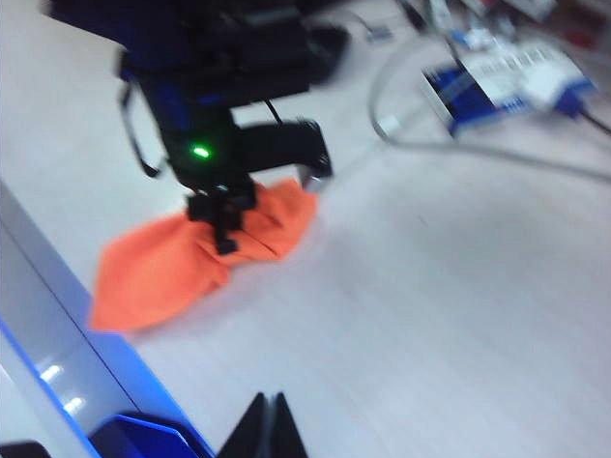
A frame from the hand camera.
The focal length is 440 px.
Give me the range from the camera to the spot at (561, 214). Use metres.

It's roughly 0.463 metres from the lens.

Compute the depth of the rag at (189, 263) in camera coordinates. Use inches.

Approximately 16.1 inches.

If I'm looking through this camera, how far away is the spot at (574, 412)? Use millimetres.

That's 369 millimetres.

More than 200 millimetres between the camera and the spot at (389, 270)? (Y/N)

Y

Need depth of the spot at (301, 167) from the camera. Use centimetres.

Approximately 36.5 centimetres.

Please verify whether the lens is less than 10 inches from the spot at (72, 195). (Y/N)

N

